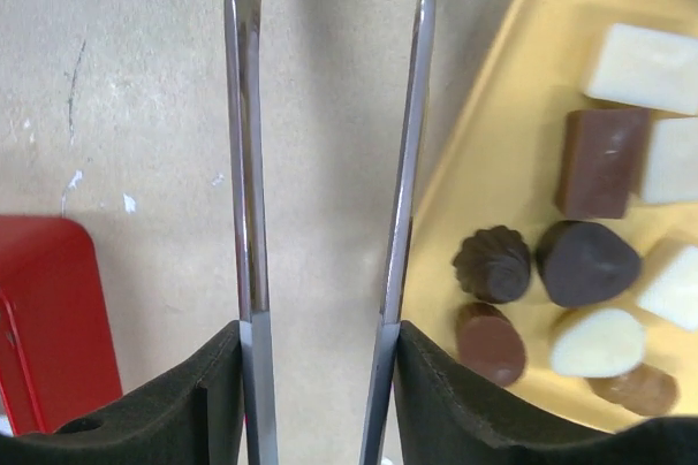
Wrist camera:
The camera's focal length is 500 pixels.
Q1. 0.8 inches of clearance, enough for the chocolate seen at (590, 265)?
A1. No

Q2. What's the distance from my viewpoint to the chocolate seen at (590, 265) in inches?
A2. The distance between the camera and the chocolate seen at (590, 265) comes out to 6.8 inches.

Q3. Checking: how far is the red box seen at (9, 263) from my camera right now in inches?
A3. The camera sees the red box seen at (9, 263) at a depth of 6.2 inches.

